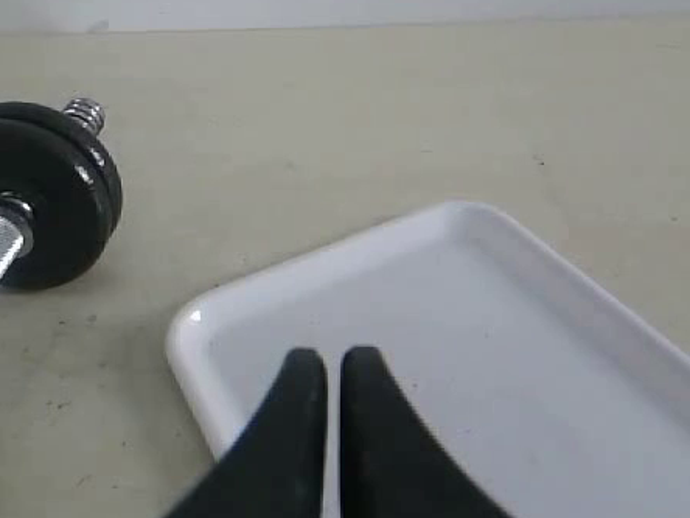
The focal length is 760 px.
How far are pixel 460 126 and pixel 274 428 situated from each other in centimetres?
43.7

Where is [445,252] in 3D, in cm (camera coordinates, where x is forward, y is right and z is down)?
(40.4, 5.3, -0.3)

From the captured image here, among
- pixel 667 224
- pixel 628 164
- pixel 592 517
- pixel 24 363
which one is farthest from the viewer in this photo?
pixel 628 164

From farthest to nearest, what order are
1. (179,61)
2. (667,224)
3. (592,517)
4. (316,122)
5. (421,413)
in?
(179,61)
(316,122)
(667,224)
(421,413)
(592,517)

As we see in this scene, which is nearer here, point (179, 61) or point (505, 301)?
point (505, 301)

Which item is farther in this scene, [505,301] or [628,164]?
[628,164]

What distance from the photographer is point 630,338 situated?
35.2 cm

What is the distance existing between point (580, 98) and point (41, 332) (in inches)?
14.84

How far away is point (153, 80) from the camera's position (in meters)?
0.575

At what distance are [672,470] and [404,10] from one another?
446 millimetres

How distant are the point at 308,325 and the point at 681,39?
41.9 centimetres

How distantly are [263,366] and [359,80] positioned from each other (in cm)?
28.6

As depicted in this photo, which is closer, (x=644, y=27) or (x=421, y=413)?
(x=421, y=413)

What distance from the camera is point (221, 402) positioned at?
33.1 centimetres

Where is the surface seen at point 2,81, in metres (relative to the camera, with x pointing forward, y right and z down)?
(0.581, -0.262, -0.136)

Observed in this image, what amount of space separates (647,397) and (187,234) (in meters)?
0.245

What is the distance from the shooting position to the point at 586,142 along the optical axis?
19.16 inches

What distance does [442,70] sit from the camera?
57.0 centimetres

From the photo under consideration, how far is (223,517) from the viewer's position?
0.074m

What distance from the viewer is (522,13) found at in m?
0.634

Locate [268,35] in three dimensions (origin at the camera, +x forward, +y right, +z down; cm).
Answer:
(63.4, -6.5, -18.9)

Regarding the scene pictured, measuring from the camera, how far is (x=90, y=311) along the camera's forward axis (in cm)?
38.0

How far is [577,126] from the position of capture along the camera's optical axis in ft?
1.648
